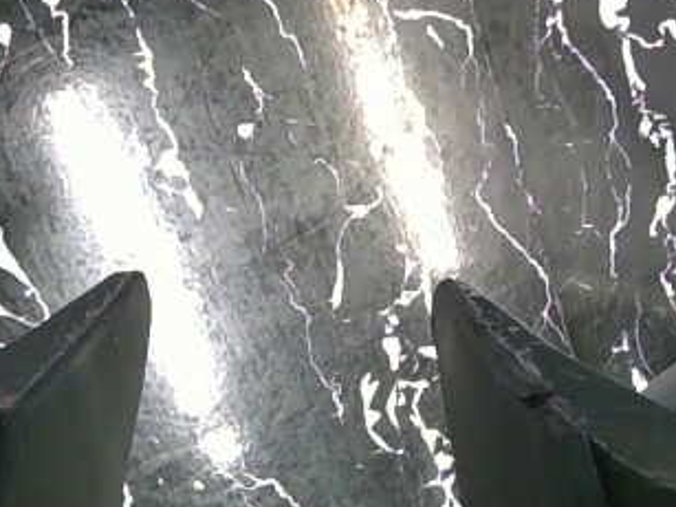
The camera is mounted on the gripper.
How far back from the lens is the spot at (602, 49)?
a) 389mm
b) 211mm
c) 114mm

a) 389mm

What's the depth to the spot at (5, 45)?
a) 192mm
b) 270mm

b) 270mm

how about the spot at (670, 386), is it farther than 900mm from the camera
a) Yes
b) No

b) No

